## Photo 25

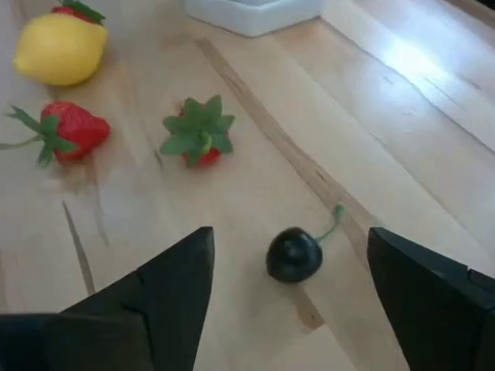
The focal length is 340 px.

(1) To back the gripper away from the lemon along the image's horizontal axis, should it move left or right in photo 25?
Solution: right
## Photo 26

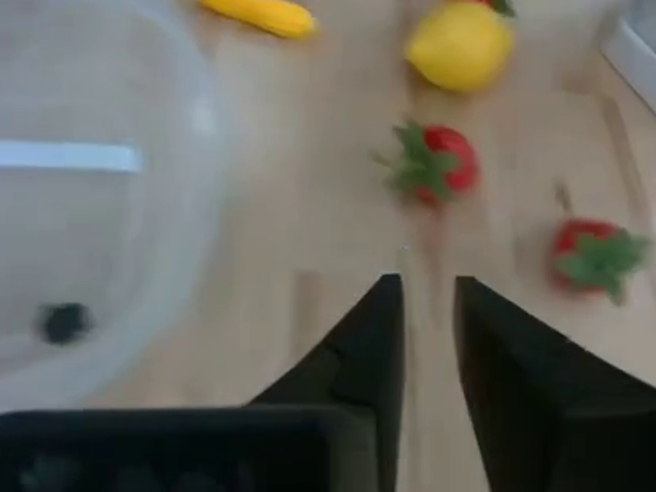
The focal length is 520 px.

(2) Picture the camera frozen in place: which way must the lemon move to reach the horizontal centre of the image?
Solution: left
